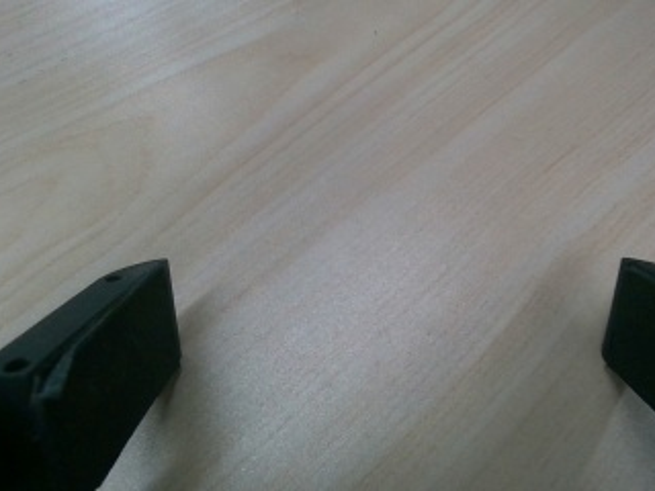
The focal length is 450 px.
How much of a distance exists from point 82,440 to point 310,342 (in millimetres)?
59

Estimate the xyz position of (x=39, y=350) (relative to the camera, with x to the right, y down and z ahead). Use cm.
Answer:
(-3.9, 1.4, 6.2)

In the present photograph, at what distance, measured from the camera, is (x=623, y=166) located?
0.445ft

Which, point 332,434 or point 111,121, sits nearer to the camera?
point 332,434

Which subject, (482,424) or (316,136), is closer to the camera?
(482,424)

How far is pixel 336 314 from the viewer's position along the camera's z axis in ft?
0.389

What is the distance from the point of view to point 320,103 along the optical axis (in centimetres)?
15.4

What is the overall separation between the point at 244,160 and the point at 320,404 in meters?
0.078

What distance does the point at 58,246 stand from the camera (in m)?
0.131

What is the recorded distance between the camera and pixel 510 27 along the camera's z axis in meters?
0.173

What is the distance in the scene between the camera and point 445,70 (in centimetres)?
16.1

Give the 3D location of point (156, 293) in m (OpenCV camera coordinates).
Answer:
(-0.032, 0.009, 0.084)

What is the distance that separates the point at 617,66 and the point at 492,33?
0.047 metres

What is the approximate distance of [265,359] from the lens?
113 mm

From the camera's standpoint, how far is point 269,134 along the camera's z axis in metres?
0.148

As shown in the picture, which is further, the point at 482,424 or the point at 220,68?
the point at 220,68

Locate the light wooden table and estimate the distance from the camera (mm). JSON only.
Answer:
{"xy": [373, 154], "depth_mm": 142}
